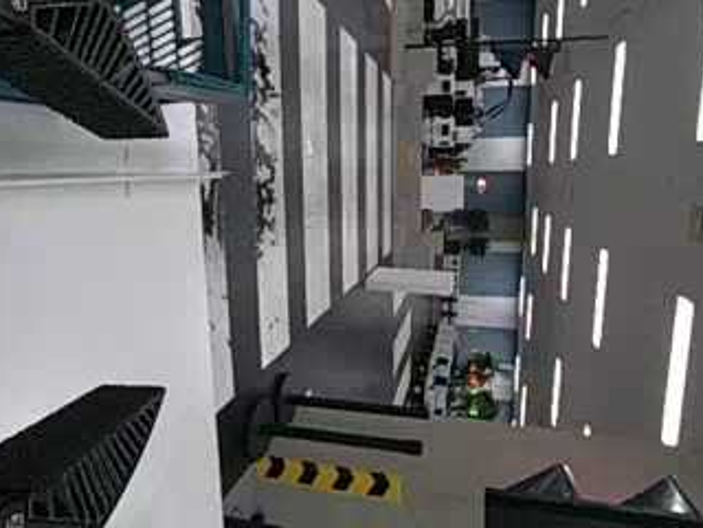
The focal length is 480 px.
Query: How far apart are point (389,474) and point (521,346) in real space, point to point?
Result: 37.5 feet
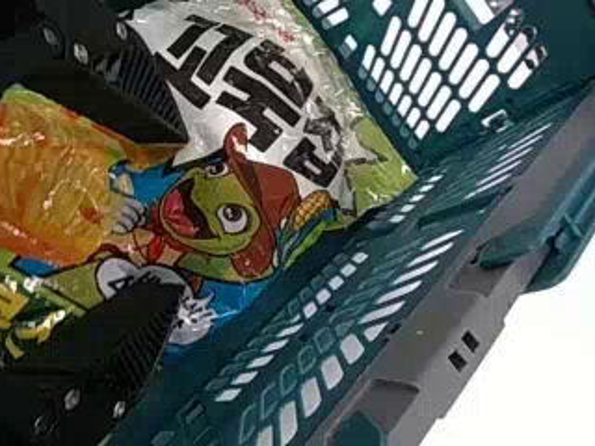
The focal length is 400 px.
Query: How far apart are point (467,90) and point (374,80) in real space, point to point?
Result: 0.2 feet
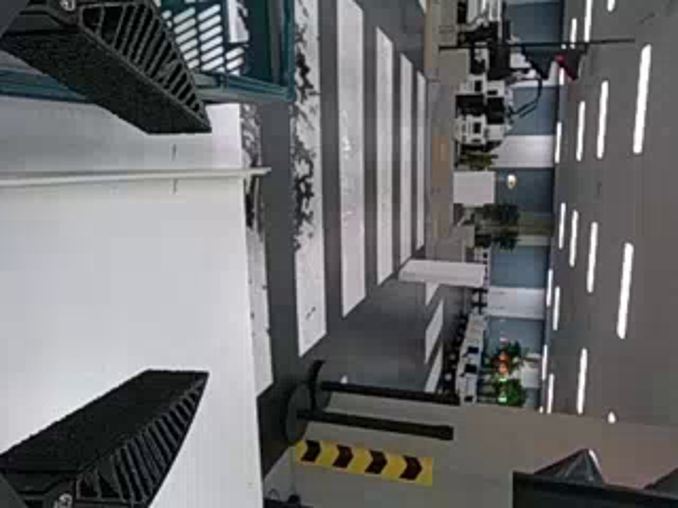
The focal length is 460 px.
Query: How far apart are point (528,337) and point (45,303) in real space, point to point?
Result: 47.8 feet
